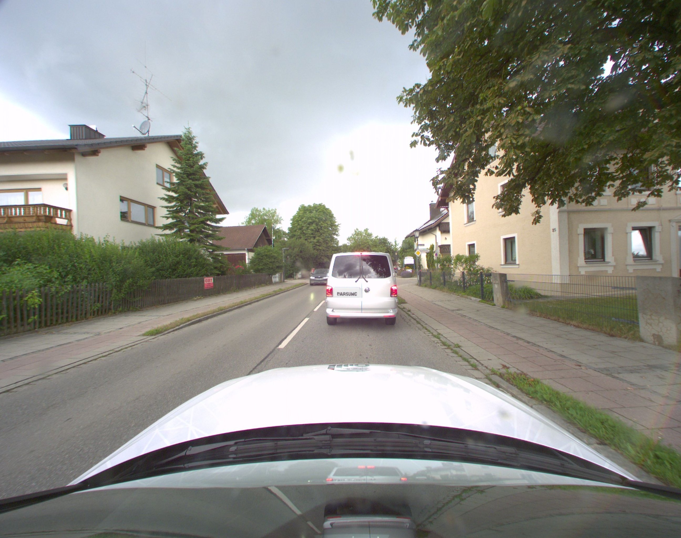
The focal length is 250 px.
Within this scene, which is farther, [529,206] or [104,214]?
[104,214]

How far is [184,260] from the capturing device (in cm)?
1281

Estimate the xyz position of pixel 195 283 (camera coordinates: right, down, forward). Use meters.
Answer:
(-7.39, 0.75, 12.53)

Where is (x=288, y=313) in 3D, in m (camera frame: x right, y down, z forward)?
(-1.96, 1.58, 8.84)

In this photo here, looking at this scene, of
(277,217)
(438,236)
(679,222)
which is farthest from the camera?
(277,217)

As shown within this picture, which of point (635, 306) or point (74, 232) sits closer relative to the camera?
point (635, 306)

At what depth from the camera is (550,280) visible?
1069 centimetres

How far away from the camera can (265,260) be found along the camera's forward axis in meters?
23.2

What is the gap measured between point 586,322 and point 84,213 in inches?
736

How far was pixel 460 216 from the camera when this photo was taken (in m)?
18.1

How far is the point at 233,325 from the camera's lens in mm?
7051

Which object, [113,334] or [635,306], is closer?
[635,306]

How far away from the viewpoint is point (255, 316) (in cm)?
842

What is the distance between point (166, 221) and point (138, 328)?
1300cm

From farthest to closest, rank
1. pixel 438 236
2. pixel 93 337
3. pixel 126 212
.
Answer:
pixel 438 236
pixel 126 212
pixel 93 337

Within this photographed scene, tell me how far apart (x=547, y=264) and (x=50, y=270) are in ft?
58.6

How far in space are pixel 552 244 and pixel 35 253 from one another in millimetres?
18849

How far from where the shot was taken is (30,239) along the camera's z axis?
31.8ft

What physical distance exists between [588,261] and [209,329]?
45.9 feet

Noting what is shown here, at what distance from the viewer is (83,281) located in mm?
8130

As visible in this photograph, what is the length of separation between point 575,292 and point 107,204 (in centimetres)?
2177

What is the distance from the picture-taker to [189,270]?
1290 centimetres

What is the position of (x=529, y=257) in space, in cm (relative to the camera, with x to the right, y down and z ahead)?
(856, -44, 1182)
